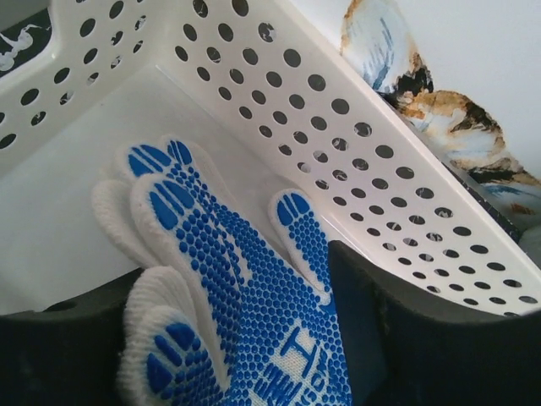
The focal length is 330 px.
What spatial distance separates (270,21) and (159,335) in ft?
0.401

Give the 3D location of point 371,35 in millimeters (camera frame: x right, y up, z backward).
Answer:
(86, 136, -263)

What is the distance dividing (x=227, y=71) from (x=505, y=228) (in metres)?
0.299

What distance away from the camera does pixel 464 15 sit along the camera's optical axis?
226 millimetres

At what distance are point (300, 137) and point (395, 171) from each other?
50mm

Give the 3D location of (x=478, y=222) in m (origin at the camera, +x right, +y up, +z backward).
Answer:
(0.102, -0.008, -0.156)

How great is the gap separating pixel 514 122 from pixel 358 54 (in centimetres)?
14.2

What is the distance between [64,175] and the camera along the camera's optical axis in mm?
149

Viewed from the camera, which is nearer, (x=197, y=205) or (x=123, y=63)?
(x=197, y=205)

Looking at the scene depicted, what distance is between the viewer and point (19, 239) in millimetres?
134

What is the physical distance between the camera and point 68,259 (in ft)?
0.466

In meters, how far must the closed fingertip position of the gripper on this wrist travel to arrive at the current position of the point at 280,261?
0.024

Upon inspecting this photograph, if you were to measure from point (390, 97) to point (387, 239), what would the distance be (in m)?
0.164

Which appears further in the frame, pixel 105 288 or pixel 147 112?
pixel 147 112

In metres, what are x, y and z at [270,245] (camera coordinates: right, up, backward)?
(0.004, -0.021, -0.174)

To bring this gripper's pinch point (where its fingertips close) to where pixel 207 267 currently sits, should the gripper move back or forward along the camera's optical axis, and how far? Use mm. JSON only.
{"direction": "back", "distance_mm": 24}

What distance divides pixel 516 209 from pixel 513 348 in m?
0.391

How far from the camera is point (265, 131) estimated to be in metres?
0.180

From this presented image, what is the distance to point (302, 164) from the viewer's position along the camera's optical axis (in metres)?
0.185

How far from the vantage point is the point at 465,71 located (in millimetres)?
256

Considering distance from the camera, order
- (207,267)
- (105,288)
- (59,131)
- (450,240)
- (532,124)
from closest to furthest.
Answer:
(105,288) → (207,267) → (59,131) → (450,240) → (532,124)

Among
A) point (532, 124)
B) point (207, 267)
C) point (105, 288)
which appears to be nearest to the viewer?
point (105, 288)

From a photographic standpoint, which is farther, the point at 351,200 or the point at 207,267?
the point at 351,200

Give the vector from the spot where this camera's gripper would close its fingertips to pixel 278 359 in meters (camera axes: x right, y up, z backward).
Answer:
(0.007, -0.053, -0.004)

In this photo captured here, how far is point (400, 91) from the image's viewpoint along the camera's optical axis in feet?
0.963

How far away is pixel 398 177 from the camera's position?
16.0cm

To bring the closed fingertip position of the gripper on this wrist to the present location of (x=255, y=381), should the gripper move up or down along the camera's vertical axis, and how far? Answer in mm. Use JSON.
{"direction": "down", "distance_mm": 59}
